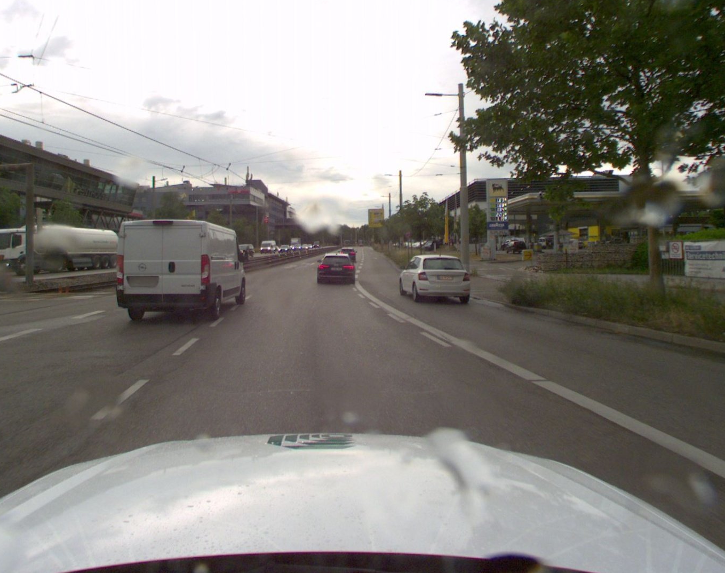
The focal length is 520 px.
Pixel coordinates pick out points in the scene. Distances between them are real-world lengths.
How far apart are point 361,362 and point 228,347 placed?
2.40 metres

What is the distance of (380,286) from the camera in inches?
966

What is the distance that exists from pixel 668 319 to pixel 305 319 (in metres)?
7.38

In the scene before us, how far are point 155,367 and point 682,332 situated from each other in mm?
8758

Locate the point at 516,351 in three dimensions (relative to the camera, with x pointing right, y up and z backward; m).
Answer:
(2.31, -0.96, -8.51)

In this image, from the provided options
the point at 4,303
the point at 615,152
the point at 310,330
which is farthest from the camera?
the point at 4,303

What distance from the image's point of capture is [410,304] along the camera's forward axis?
51.3ft

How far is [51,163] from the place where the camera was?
7041 centimetres

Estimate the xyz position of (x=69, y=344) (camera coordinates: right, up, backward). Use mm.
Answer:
(-5154, -997, -8603)

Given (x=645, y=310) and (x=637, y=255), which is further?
(x=637, y=255)

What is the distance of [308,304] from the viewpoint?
1544 centimetres

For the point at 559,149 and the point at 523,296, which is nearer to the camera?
the point at 559,149

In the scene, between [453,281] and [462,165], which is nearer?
[453,281]

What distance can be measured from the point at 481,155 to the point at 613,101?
5.55m

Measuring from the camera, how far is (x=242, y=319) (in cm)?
1214

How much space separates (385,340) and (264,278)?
19.9m

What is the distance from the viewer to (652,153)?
39.2 ft

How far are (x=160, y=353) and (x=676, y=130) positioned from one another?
1001cm

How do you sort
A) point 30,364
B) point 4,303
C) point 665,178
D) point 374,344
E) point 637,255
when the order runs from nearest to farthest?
point 30,364
point 374,344
point 665,178
point 4,303
point 637,255

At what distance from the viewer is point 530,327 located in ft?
39.9

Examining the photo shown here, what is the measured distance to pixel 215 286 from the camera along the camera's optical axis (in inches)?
401

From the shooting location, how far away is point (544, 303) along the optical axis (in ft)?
47.2

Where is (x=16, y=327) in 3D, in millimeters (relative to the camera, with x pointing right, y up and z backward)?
(-7591, -901, -10620)
